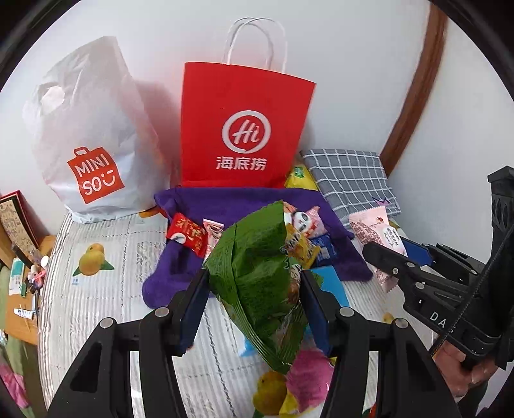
How broad is the green snack packet at (254, 277)? A rough figure will do. Don't use digits.
Answer: Forty-five millimetres.
Between the green snack packet at (254, 277) and the white Miniso plastic bag at (95, 150), what's the distance? A rough figure will do. Don't use digits.
Answer: Two hundred ninety-two millimetres.
